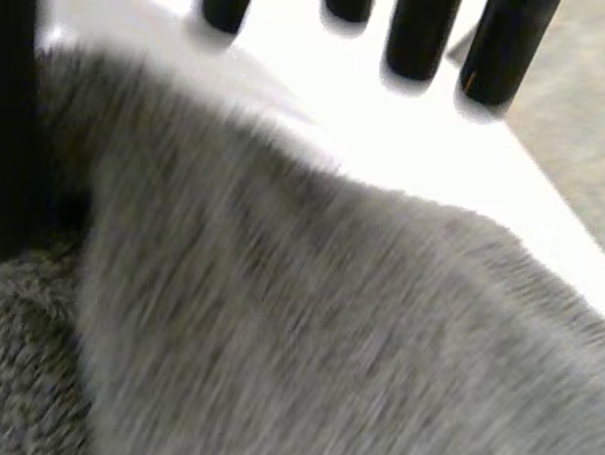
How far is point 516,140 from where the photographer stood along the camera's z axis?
0.79m

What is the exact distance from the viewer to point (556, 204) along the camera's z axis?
70.1 centimetres

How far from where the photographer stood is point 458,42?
2.860 ft

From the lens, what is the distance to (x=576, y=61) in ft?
2.50

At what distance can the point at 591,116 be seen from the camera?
73.6 centimetres

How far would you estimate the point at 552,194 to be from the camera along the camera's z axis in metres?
0.72

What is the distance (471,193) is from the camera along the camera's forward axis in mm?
531

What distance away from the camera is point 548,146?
766mm
